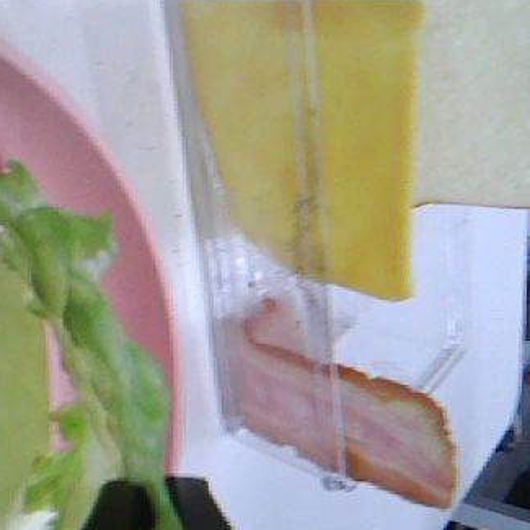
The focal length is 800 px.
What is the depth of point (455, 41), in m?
0.305
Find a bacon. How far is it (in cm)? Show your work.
Pixel: (397, 446)
Endpoints: (230, 342), (454, 487)
Size in pixels = √((454 - 230)² + (487 - 342)²) = 267 px
True size ≈ 9.2 cm
Depth = focal length · true size / size in pixels = 800 · 9.2 / 267 = 27.6 cm
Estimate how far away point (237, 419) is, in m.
0.318
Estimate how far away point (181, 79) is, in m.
0.263
